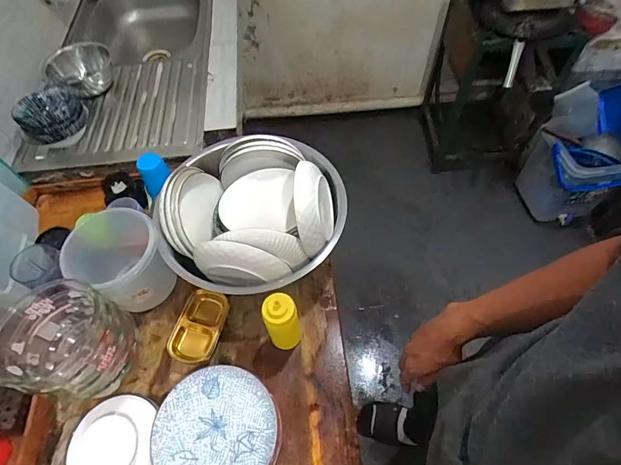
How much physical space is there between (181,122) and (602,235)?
1836mm

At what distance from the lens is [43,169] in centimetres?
99.1

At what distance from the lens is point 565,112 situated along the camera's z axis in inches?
58.20

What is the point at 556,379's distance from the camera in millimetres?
294

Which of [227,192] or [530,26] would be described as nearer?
[227,192]

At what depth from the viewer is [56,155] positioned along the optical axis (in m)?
0.99

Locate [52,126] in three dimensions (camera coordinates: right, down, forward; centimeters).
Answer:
(-61.3, -25.3, 90.6)

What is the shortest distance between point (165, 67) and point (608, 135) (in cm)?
151.1

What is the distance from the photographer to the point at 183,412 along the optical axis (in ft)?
2.11

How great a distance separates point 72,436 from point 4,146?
28.25 inches

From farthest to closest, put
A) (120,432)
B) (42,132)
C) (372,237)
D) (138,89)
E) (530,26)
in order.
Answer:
(372,237), (530,26), (138,89), (42,132), (120,432)

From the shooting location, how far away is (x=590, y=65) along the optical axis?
4.670 ft

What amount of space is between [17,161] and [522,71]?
1735 millimetres

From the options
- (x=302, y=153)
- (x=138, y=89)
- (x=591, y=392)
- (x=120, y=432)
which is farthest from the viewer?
(x=138, y=89)

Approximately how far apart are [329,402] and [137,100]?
941 mm

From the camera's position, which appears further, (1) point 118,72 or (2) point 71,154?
(1) point 118,72

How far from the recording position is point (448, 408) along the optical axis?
475mm

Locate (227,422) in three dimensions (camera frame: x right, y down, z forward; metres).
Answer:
(-0.140, 0.321, 0.641)

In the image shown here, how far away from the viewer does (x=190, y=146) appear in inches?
38.33

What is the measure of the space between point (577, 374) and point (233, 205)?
2.307ft

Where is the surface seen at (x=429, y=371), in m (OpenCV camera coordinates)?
(0.177, 0.208, 0.564)

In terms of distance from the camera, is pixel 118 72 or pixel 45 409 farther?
pixel 118 72

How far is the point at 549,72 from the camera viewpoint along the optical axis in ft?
5.24
